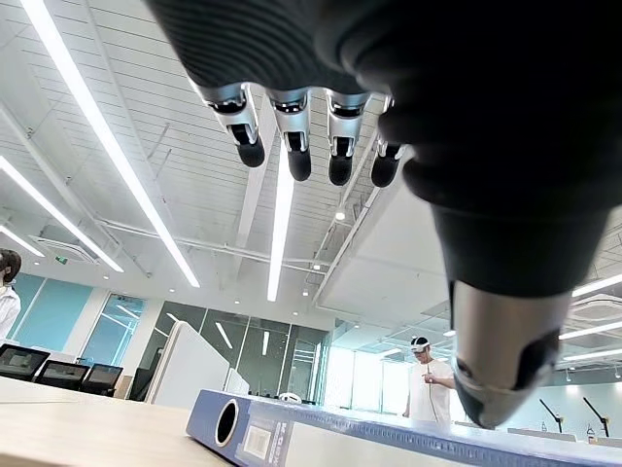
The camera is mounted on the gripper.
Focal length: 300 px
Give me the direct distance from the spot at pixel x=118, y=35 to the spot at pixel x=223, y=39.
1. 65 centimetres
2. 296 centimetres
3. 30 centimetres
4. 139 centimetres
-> 2. 296 centimetres
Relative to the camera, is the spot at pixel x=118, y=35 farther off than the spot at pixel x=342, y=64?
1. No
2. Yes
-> 2. Yes
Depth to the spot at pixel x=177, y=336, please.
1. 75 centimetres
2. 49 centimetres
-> 1. 75 centimetres
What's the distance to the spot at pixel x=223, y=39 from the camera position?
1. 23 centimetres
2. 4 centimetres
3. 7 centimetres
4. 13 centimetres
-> 3. 7 centimetres
